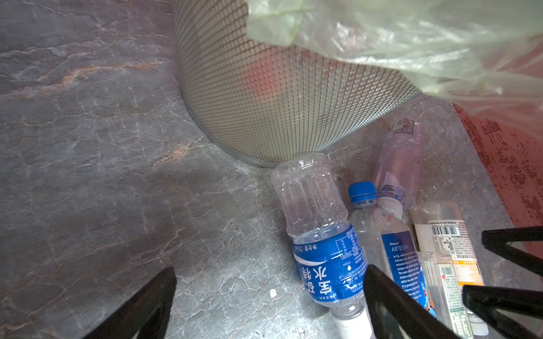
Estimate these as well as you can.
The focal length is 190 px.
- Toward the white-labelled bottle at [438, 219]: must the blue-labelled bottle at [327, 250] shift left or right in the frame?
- right
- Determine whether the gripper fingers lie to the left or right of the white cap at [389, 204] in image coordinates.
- left
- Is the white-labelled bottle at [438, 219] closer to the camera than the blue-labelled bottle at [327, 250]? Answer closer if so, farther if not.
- farther
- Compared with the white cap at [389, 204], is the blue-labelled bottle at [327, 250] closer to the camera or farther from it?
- closer
